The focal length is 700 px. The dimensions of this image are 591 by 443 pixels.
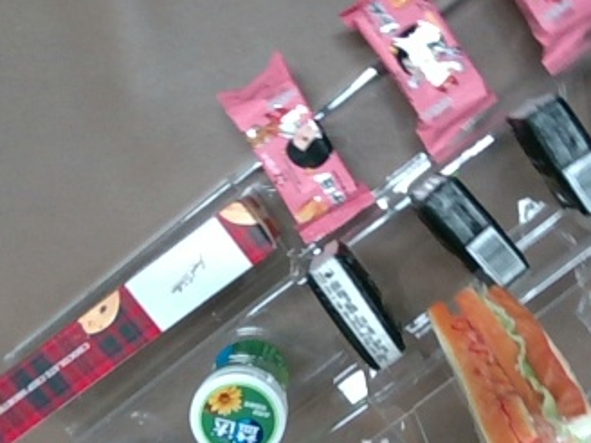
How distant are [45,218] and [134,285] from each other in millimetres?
153

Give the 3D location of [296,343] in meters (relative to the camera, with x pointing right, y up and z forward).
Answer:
(0.001, -0.095, 0.537)

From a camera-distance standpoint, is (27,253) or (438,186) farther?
(27,253)

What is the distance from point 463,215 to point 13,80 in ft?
1.201

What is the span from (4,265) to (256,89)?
25.6 cm

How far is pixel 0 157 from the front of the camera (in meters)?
0.557

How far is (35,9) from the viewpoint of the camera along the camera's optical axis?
0.547 m

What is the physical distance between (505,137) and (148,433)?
363 mm

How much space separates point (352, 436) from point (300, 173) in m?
0.225

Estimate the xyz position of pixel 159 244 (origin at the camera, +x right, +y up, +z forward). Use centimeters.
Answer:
(-10.7, -1.9, 55.3)

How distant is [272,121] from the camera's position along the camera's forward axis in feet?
1.572

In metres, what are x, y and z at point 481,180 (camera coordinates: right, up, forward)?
(0.143, 0.031, 0.533)

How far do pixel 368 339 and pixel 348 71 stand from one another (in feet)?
0.738

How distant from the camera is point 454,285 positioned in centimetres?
54.2

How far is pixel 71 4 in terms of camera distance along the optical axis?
1.789 feet

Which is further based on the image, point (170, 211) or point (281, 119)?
point (170, 211)

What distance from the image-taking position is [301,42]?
540mm

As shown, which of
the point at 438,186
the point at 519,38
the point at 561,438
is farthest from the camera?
the point at 519,38

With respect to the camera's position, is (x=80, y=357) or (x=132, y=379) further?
(x=132, y=379)

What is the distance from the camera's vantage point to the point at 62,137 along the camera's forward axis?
0.554m

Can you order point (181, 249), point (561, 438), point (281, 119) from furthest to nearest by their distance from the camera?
1. point (281, 119)
2. point (181, 249)
3. point (561, 438)

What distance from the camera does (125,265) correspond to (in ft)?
1.821

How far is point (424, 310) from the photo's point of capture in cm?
54.5
